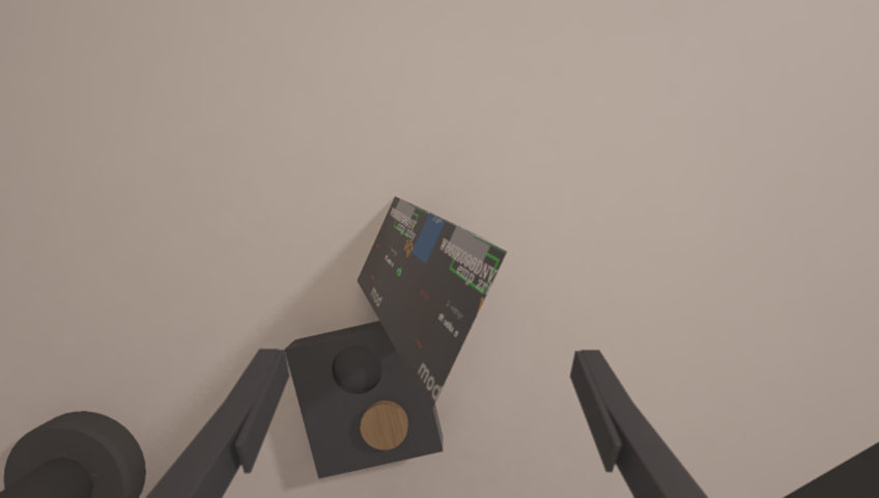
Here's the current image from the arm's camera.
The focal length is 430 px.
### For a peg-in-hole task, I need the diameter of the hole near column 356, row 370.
1.4 inches

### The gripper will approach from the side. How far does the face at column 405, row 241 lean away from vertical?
22°

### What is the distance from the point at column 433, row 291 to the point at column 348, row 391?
5.5 inches

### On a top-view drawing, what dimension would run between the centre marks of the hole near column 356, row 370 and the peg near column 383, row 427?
1.7 inches

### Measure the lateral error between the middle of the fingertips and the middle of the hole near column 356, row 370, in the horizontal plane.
3.3 inches

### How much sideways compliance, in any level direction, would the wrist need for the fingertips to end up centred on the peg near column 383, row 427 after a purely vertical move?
4.2 inches

